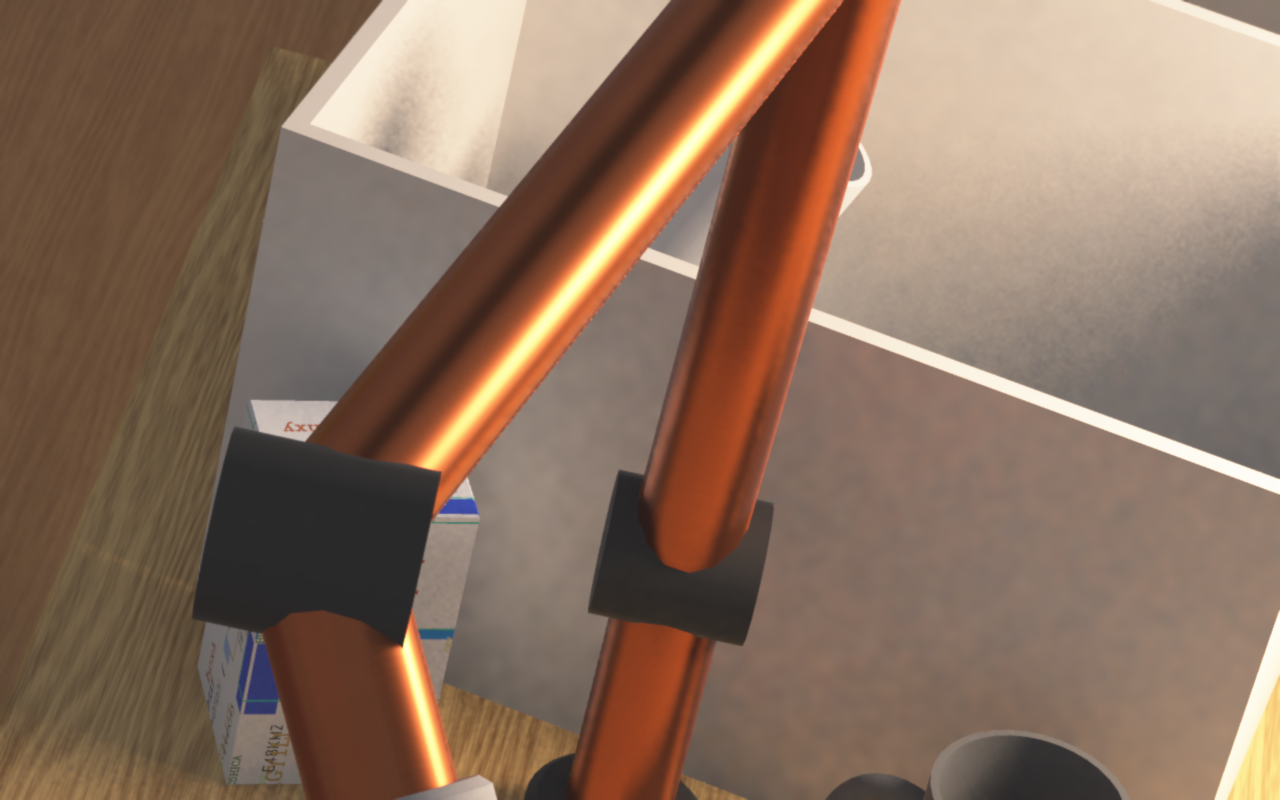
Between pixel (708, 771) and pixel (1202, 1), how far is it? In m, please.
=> Approximately 1.96 m.
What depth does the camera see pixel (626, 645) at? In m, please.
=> Roughly 1.92 m from the viewpoint.
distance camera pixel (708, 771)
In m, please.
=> It's about 2.05 m away.
